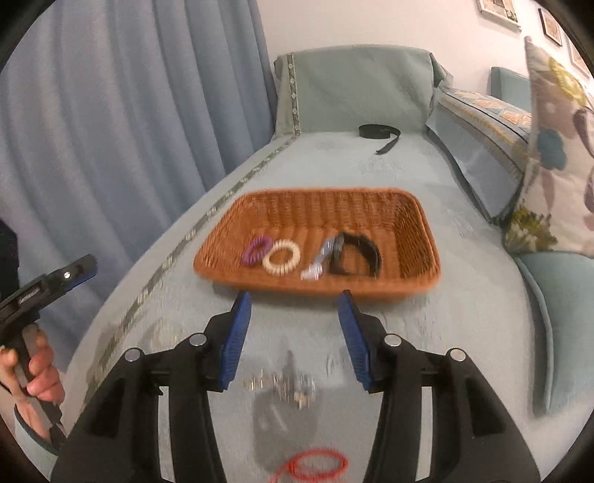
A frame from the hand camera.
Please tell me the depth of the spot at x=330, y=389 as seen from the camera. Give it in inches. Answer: Approximately 7.4 inches.
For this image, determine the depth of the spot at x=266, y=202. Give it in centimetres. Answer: Approximately 38.7 centimetres.
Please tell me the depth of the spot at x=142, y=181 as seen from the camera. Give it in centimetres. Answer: Approximately 48.3 centimetres.
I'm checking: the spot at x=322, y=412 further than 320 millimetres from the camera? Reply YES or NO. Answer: NO.
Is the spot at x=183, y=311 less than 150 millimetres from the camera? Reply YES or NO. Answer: NO.
